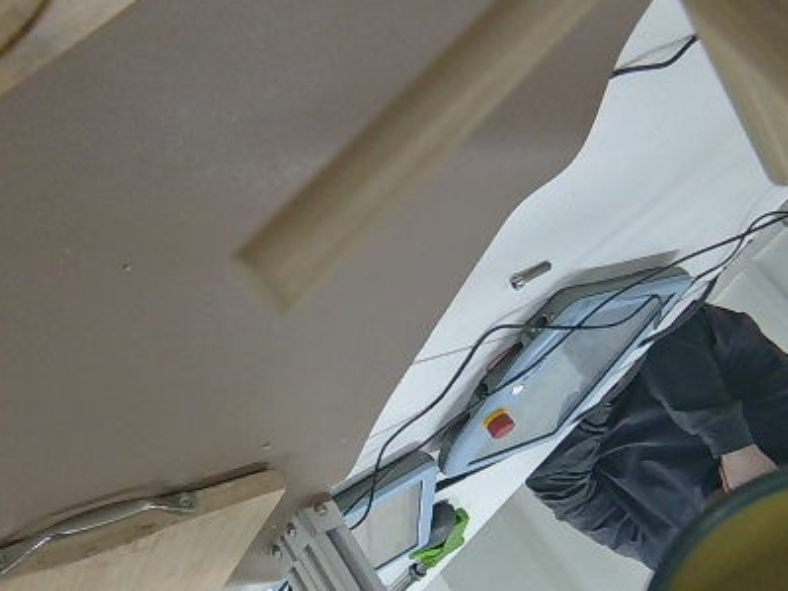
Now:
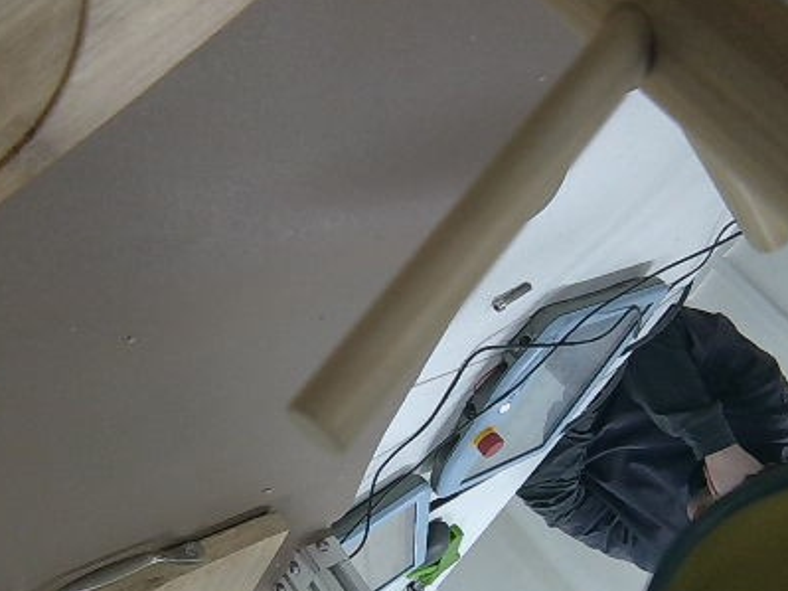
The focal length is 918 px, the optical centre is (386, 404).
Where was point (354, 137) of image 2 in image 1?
[368, 72]
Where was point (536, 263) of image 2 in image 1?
[557, 242]
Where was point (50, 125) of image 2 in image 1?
[47, 20]
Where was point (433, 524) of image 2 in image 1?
[439, 505]
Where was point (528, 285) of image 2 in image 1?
[548, 264]
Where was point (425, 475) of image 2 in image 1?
[433, 453]
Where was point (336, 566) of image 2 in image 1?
[334, 531]
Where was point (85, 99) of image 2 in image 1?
out of view
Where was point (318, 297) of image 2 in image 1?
hidden
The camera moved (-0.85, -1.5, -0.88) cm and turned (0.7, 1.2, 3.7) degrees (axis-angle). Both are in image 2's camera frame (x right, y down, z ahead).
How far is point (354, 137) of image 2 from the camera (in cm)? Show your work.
Match in image 1: (368, 72)
Lens distortion: small
Without the rotation = (368, 72) rotated by (-0.7, -1.2, -3.7) degrees = (328, 87)
Disparity in y = 87 - 137 = -50 px
Pixels from centre = 87 - 404 = -317 px
Depth = (focal length * move down - pixels from centre * move ahead) / disparity = (918 * (-1.5) - (-317) * (-0.88)) / (-50) = (-1377 - 278.96) / (-50) = -1655.96 / (-50) = 33.1 cm
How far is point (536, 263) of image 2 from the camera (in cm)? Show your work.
Match in image 1: (557, 242)
Lens distortion: small
Without the rotation = (557, 242) rotated by (-0.7, -1.2, -3.7) degrees = (526, 244)
Disparity in y = 244 - 263 = -19 px
Pixels from centre = 244 - 404 = -160 px
Depth = (focal length * move down - pixels from centre * move ahead) / disparity = (918 * (-1.5) - (-160) * (-0.88)) / (-19) = (-1377 - 140.8) / (-19) = -1517.8 / (-19) = 79.9 cm
